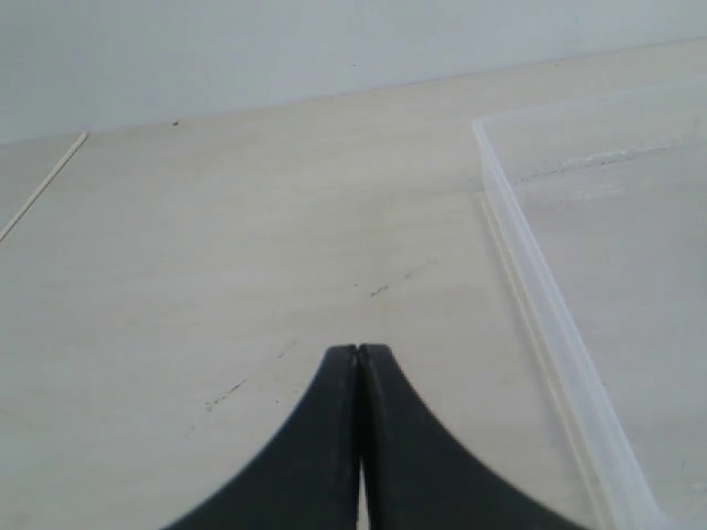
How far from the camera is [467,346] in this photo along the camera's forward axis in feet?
1.047

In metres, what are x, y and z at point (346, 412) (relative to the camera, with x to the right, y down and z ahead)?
(-0.001, 0.028, 0.088)

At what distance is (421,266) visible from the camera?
38.3 cm

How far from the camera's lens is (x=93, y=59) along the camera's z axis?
24.57 inches

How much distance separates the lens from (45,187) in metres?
0.574

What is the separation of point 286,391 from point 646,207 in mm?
285

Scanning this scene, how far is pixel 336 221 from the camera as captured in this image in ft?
1.459

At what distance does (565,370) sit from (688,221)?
0.168 metres

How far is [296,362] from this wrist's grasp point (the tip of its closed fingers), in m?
0.216

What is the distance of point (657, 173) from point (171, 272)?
1.260 ft

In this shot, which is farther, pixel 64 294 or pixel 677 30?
pixel 677 30

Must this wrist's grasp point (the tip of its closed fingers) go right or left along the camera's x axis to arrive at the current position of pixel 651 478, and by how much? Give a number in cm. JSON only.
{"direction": "right", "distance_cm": 13.2}

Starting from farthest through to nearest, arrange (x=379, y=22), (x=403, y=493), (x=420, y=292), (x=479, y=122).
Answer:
(x=379, y=22)
(x=479, y=122)
(x=420, y=292)
(x=403, y=493)

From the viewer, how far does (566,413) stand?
276 mm

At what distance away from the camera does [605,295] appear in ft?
1.089

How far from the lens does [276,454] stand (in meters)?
0.076

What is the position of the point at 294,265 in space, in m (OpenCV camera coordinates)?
(-0.043, 0.019, 0.405)

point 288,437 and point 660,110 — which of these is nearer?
point 288,437

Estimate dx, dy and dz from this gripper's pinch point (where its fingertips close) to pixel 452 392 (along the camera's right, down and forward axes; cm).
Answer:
(5.3, 5.0, 17.6)

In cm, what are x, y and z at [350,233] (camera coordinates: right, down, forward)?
(-0.1, -0.6, 42.8)

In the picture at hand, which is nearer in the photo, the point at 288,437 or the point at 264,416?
the point at 288,437

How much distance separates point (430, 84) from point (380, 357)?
57.2cm

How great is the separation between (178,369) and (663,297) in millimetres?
296

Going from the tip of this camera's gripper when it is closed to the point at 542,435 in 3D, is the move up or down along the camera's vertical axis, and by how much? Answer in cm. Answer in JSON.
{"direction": "down", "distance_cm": 6.4}

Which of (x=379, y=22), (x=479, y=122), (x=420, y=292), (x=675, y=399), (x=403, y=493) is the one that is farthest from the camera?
(x=379, y=22)

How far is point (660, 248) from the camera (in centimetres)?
35.6

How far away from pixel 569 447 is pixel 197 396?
0.668 ft
